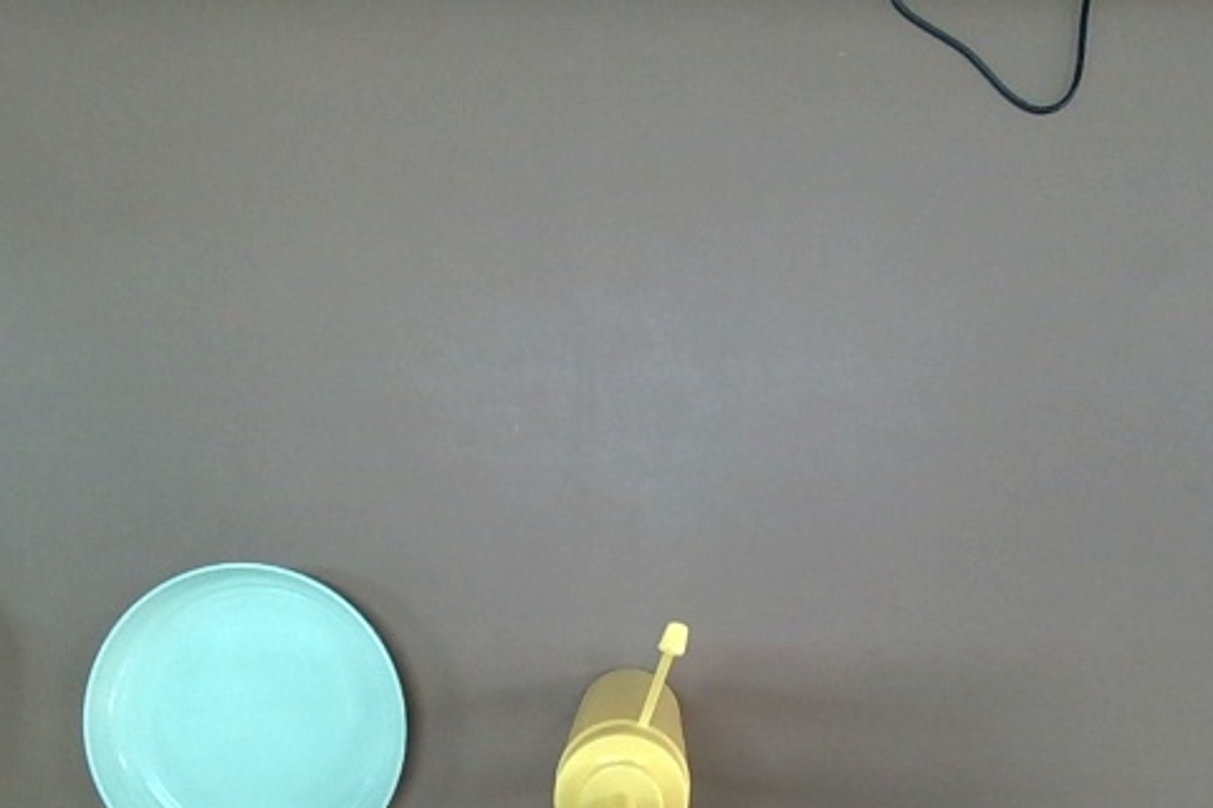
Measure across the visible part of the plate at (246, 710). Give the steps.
Actual span ≈ 19.7 cm
Edge pixels: (84, 722), (405, 722)
Apparent span = 405 - 84 = 321 px
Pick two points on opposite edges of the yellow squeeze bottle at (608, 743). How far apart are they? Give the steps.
Actual span ≈ 5.5 cm
Edge pixels: (567, 743), (683, 743)
Apparent span = 683 - 567 = 116 px
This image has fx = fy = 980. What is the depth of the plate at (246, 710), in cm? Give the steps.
Depth = focal length * actual span / apparent span = 980 * 19.7 / 321 = 60.1 cm
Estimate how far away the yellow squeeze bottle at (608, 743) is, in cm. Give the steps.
Depth = focal length * actual span / apparent span = 980 * 5.5 / 116 = 46.5 cm
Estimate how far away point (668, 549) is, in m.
0.603
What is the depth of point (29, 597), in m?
0.617
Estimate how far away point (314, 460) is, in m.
0.609
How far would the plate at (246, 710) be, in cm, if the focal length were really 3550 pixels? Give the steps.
Depth = focal length * actual span / apparent span = 3550 * 19.7 / 321 = 217.9 cm
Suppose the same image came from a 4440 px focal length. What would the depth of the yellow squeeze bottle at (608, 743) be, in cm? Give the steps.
Depth = focal length * actual span / apparent span = 4440 * 5.5 / 116 = 210.5 cm
